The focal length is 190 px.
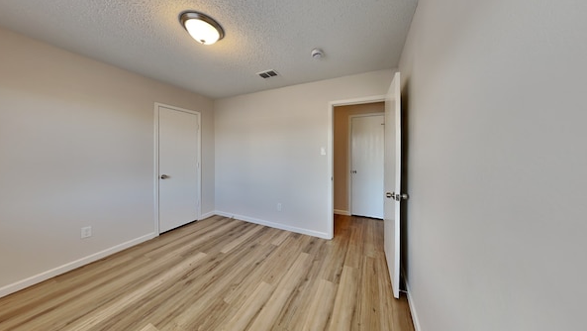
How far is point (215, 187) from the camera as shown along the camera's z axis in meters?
3.67

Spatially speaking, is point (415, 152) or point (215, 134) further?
point (215, 134)

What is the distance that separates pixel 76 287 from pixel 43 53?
2186mm

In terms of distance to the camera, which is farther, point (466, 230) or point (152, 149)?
point (152, 149)

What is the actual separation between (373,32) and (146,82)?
2.84 m

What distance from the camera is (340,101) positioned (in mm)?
2478

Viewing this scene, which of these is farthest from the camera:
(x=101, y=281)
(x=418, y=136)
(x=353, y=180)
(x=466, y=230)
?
(x=353, y=180)

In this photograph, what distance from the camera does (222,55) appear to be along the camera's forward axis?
1.99 m

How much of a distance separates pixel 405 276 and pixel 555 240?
1689mm

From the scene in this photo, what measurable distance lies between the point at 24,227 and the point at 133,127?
1293 mm

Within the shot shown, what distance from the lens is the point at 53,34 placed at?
68.3 inches

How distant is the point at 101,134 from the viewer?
224cm

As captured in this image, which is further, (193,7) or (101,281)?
(101,281)

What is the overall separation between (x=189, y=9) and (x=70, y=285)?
2594 millimetres

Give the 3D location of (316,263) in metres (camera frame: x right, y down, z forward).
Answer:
(0.26, 1.06, 2.08)

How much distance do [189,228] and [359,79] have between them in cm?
331

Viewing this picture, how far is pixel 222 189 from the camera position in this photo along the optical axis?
3.60 metres

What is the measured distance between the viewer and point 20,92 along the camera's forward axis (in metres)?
1.76

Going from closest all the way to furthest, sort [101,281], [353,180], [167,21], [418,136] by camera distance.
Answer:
[418,136] < [167,21] < [101,281] < [353,180]

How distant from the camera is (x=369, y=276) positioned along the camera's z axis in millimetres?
1817

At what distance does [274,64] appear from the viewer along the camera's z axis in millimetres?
2170

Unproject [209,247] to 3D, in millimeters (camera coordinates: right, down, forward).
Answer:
(-1044, 1024, 2459)

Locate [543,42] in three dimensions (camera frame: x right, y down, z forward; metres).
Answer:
(0.51, -0.25, 0.35)
